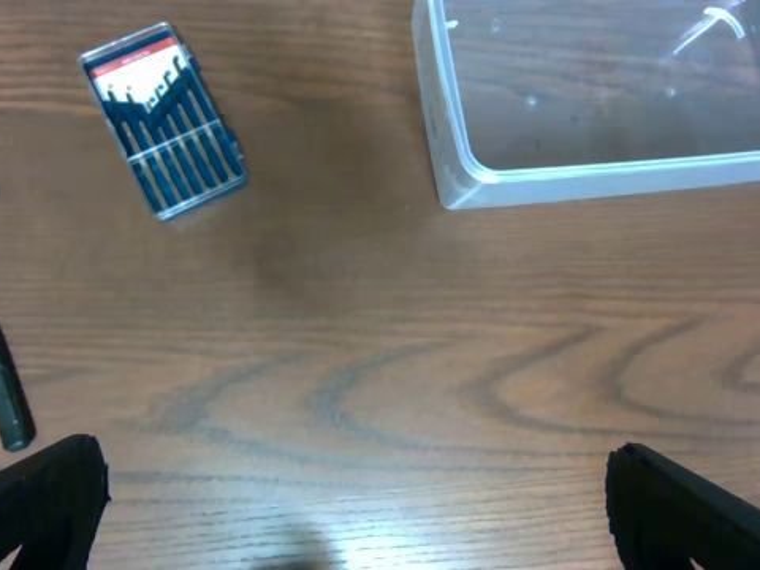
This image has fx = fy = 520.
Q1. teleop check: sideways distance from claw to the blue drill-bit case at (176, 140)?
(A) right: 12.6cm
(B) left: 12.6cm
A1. B

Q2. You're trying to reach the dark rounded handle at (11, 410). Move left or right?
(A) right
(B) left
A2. B

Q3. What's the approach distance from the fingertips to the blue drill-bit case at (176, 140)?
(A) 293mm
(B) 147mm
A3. A

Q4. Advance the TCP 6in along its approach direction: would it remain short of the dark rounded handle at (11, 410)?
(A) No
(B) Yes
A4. B

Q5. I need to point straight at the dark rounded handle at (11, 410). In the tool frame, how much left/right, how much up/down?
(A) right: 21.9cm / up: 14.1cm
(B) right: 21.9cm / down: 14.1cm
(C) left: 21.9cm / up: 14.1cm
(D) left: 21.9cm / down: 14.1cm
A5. D

